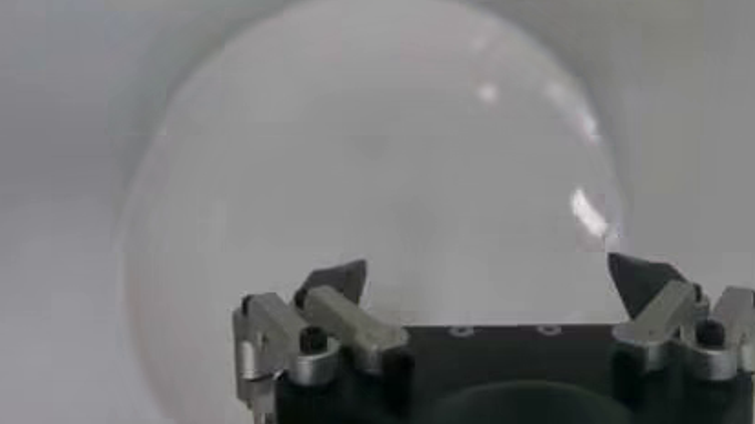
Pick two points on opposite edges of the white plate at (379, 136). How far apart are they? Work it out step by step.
True span ≈ 29.9 cm
Edges: (127, 283), (593, 111)
Span in the image = √((593 - 127)² + (283 - 111)²) = 497 px
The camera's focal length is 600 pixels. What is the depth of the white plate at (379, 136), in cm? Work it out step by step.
Distance = focal length × true span / span in the image = 600 × 29.9 / 497 = 36.1 cm
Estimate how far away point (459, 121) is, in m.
0.40
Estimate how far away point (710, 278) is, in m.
0.48
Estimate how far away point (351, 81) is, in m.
0.37
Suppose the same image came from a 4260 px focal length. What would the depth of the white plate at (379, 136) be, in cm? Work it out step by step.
Distance = focal length × true span / span in the image = 4260 × 29.9 / 497 = 256.3 cm
